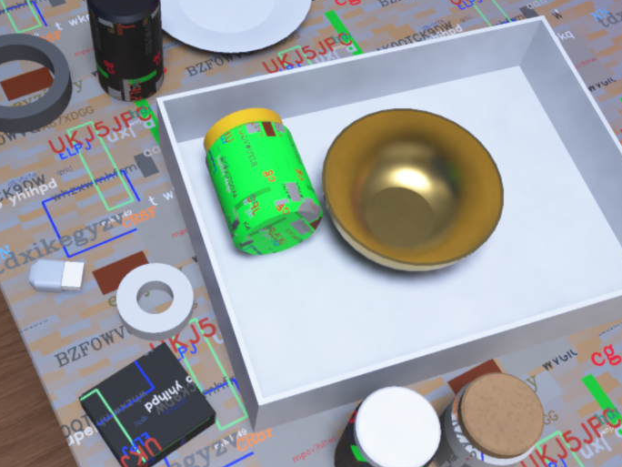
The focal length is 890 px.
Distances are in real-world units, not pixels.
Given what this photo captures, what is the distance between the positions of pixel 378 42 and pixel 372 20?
0.101ft

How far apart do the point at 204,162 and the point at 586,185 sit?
382mm

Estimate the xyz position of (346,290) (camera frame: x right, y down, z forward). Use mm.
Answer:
(33, 52, 815)

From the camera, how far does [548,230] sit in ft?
2.855

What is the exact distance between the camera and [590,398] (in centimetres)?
79.4

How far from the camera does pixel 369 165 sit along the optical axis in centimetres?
86.3

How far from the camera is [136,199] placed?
0.839 m

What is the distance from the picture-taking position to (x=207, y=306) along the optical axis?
795 millimetres

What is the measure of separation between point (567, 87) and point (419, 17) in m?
0.191

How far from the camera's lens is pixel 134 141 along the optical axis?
2.853 feet

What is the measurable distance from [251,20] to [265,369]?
0.391 m

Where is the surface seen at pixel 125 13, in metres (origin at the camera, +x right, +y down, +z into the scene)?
(-0.164, -0.195, 0.788)

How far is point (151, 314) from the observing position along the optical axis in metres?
0.765

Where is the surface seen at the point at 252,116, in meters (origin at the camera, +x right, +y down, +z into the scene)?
(-0.052, -0.104, 0.798)

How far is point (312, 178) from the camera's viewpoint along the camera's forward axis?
2.849 feet

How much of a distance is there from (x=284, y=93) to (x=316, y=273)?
0.179 metres

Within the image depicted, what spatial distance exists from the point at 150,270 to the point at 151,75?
20.4cm

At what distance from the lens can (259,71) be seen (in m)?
0.928
